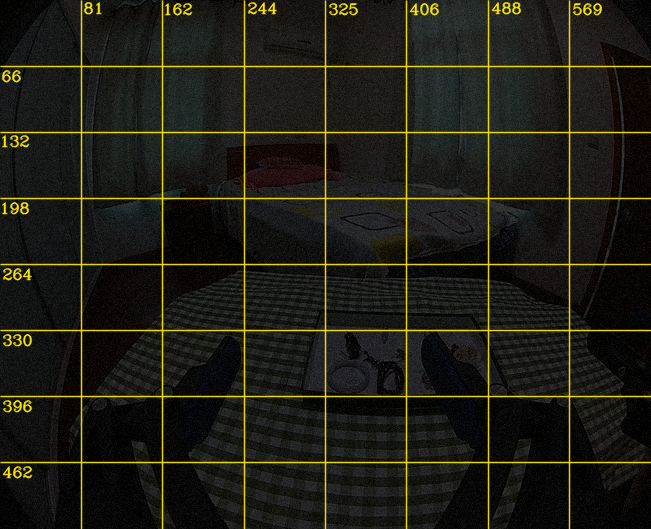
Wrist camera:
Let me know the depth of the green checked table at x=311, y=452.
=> About 277 millimetres
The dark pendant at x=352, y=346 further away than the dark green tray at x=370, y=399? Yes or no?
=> Yes
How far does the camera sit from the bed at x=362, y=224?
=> About 973 millimetres
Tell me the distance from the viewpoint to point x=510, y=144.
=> About 1296 millimetres
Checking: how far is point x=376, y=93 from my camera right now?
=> About 2259 millimetres
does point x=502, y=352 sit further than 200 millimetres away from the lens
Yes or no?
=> Yes
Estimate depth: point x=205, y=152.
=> About 2121 millimetres
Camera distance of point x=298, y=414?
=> About 336 millimetres
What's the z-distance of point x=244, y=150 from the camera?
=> About 2371 millimetres
